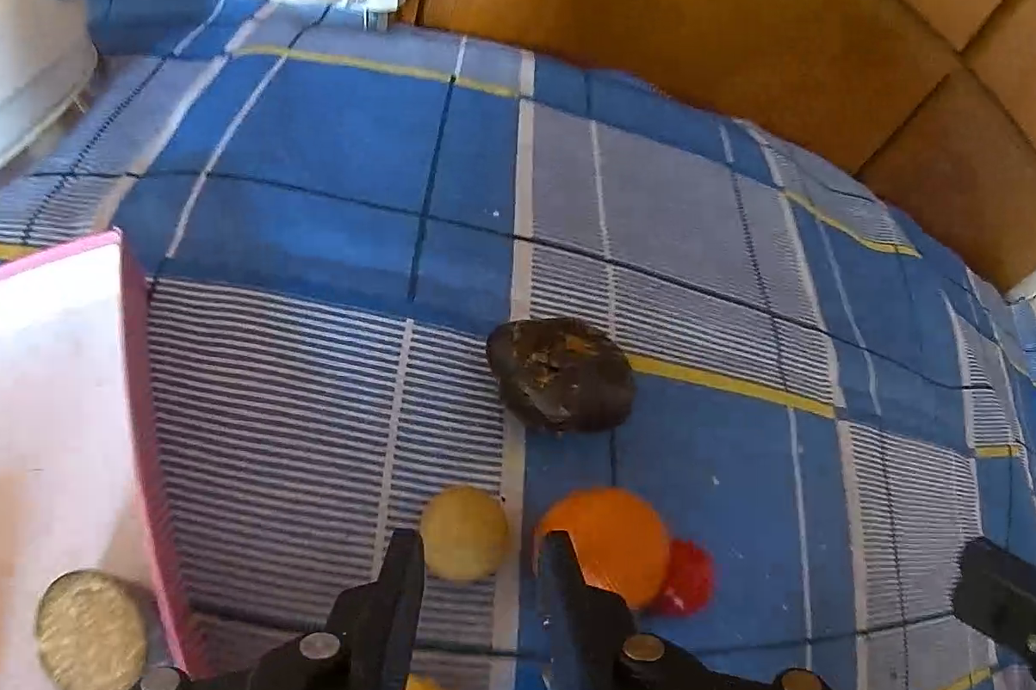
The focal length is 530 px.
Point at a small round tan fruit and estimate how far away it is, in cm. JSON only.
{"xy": [464, 530], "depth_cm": 14.2}
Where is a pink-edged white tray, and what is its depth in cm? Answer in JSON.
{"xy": [48, 398], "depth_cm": 13.5}
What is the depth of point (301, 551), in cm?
14.6
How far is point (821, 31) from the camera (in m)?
0.244
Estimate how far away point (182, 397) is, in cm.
15.2
